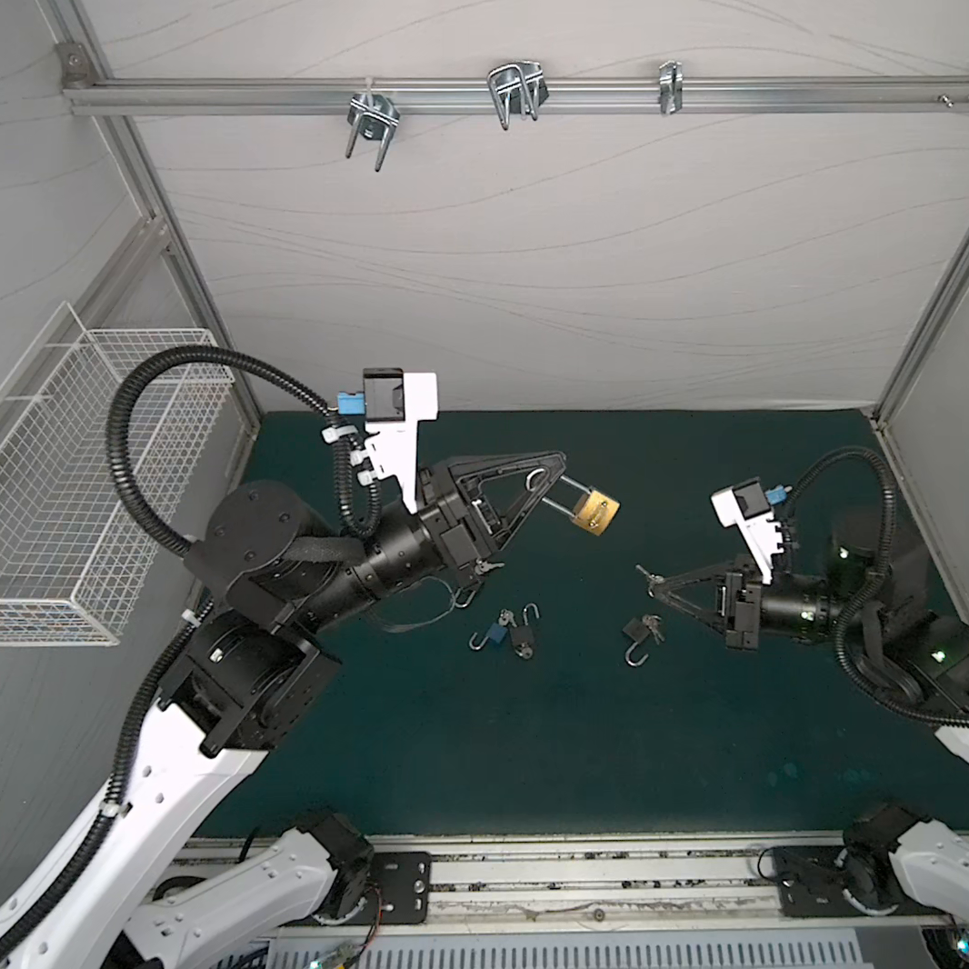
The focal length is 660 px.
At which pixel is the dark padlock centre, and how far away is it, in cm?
(524, 646), 94.2 cm
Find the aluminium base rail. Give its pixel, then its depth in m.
(654, 884), 0.770 m
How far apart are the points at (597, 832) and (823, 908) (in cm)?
25.8
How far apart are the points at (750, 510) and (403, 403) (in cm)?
33.7
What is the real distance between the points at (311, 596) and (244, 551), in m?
0.053
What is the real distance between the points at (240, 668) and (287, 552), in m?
0.103
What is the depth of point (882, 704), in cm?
51.1
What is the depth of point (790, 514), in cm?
60.4
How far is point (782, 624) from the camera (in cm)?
59.4
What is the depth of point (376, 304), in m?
1.078
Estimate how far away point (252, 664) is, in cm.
41.1
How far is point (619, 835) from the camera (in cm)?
79.7
